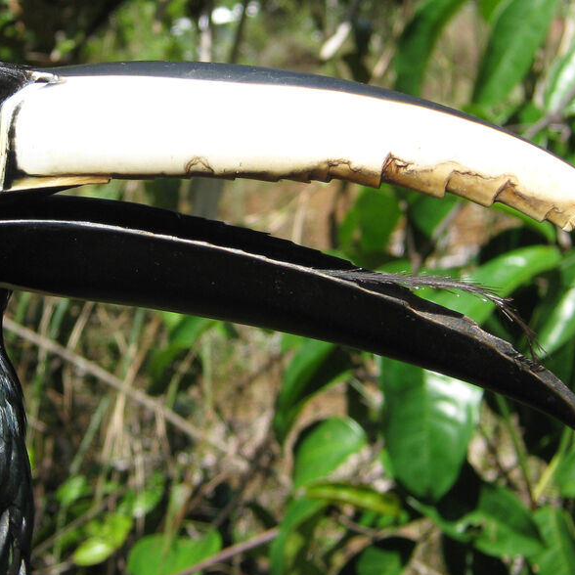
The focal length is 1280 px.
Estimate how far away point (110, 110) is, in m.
0.236
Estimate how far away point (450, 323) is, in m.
0.237
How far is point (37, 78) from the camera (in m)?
0.251
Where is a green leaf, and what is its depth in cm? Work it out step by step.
Position in the image: (499, 280)
Opposite edges: (443, 305), (557, 249)
Size in the image = √((557 − 443)² + (305 − 249)²) = 127 px
Actual size ≈ 3.0 cm
Depth = focal length × actual size / size in the image = 1280 × 3.0 / 127 = 30.2 cm
